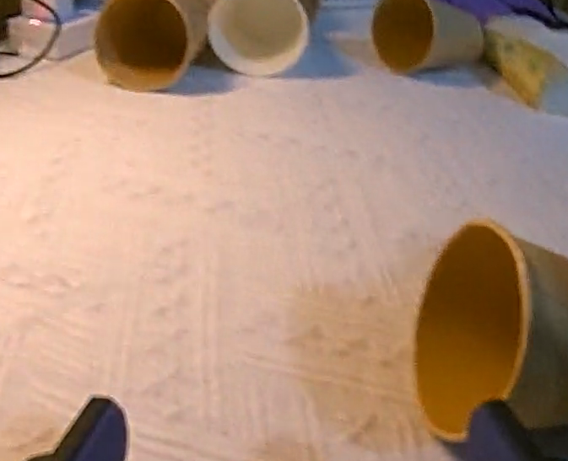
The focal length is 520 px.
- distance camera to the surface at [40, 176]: 0.249 metres
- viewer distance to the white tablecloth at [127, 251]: 0.214 metres
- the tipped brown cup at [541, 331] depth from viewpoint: 0.121 metres
